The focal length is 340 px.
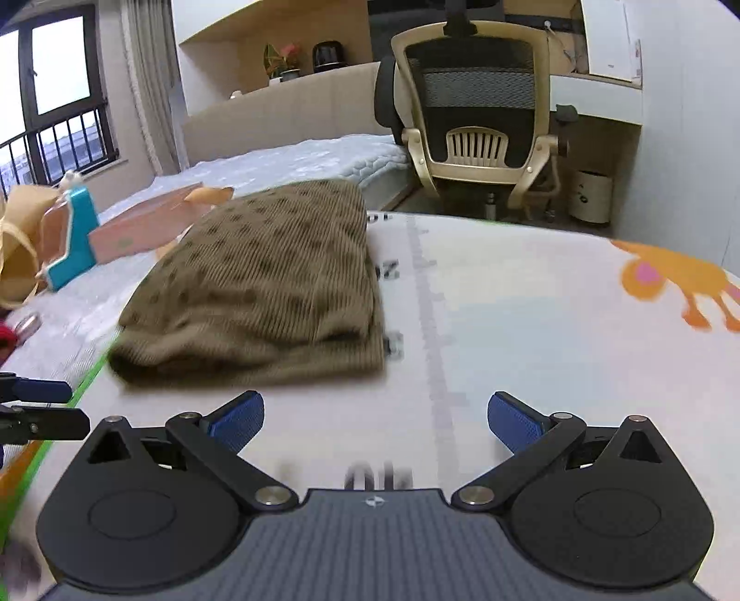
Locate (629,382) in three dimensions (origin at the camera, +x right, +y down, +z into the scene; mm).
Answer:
(149, 40, 159)

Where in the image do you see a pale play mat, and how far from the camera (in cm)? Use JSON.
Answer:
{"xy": [532, 324], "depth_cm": 21.3}

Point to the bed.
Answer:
(296, 162)

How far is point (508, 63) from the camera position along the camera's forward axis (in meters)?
0.703

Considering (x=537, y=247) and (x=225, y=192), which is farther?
(x=225, y=192)

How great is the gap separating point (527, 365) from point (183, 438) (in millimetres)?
179

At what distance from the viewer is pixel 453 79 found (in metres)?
0.827

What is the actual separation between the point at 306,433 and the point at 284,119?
62.91 inches

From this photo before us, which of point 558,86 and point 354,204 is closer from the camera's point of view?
point 354,204

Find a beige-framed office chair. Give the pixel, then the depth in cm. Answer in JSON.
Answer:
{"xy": [481, 107], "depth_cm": 85.6}

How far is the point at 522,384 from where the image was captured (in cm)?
17.5

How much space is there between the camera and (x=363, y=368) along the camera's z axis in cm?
20.3

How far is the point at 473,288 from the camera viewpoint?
255 millimetres

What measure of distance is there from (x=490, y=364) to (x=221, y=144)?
1910 millimetres

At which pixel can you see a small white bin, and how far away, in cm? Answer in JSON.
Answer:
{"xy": [590, 197], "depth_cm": 141.6}

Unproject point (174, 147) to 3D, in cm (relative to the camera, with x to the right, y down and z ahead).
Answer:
(-154.1, -127.5, 207.7)

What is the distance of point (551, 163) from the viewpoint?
86.2 centimetres

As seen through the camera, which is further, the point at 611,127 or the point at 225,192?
the point at 611,127

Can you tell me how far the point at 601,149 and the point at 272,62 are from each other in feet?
5.865

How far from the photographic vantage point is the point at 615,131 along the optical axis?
1.211m

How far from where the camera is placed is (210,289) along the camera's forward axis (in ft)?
0.736
